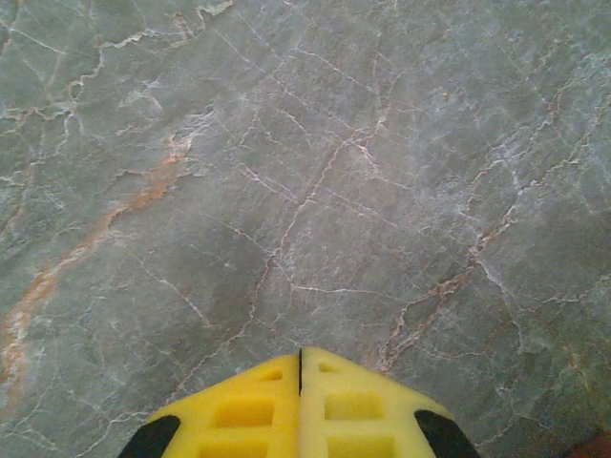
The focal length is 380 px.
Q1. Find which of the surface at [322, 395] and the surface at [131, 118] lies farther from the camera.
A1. the surface at [131, 118]

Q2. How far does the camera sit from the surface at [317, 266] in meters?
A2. 0.130m

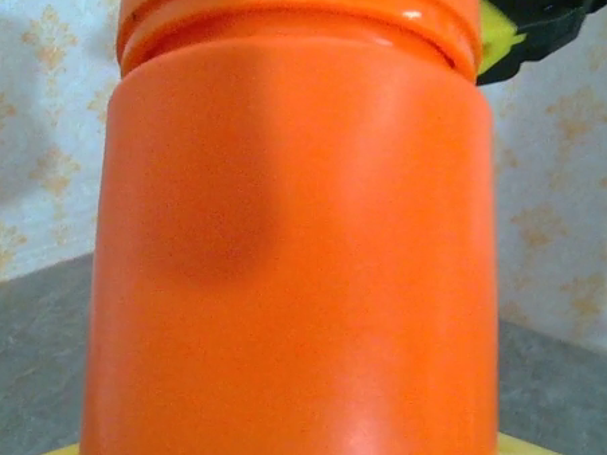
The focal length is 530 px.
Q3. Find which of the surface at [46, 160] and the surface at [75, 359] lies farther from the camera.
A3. the surface at [46, 160]

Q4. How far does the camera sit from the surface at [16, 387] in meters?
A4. 0.359m

